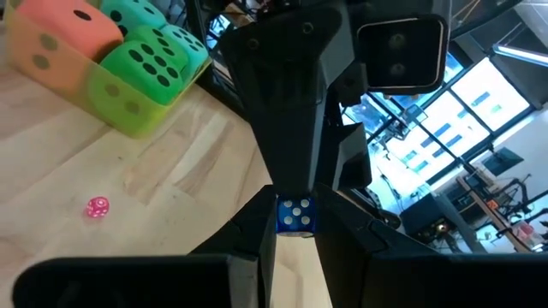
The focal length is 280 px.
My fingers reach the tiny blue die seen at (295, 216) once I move 0 cm to the left, 0 cm down and 1 cm back.
